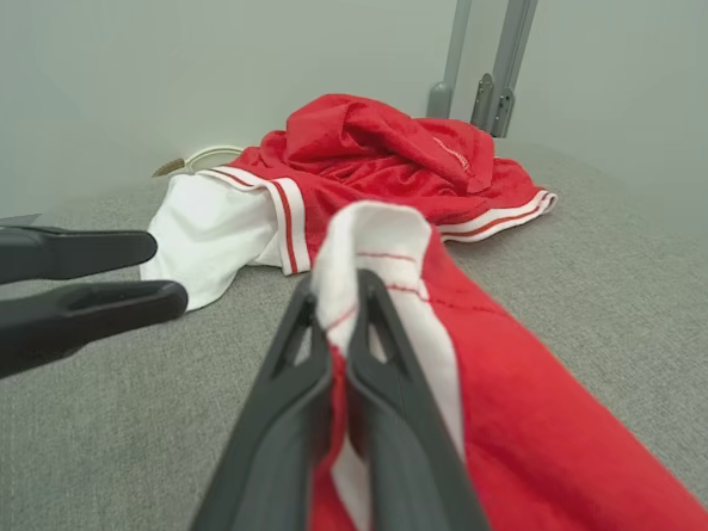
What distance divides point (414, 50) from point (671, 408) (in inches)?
30.72

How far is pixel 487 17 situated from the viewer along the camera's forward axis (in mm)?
979

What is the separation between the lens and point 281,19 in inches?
32.12

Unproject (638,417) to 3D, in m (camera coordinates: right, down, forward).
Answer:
(0.129, 0.069, 0.277)

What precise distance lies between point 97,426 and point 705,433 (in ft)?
0.900

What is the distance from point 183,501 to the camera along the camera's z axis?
23.6 centimetres

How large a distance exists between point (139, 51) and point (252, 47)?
0.157 m

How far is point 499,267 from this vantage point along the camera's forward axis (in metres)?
0.364

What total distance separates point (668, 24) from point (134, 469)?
81.4 centimetres

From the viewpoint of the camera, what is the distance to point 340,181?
1.253ft

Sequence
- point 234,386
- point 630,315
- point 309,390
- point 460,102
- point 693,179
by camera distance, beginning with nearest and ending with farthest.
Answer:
1. point 309,390
2. point 234,386
3. point 630,315
4. point 693,179
5. point 460,102

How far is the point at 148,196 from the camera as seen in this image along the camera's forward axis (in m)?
0.434

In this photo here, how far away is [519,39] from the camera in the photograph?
1.009 metres

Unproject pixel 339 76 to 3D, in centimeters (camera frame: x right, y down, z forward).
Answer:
(-2.1, -29.4, 91.1)

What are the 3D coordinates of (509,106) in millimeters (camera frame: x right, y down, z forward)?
(281, -286, 1070)

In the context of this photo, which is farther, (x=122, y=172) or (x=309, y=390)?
(x=122, y=172)

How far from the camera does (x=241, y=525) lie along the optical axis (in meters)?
0.061

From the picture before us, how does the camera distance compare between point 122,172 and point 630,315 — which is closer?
point 630,315

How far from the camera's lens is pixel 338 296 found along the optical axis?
0.093 meters

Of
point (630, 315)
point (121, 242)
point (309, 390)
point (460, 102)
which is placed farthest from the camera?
point (460, 102)

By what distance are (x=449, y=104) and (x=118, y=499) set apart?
3.012 feet

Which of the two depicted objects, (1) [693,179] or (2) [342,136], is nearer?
(2) [342,136]

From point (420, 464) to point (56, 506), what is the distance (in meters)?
0.230
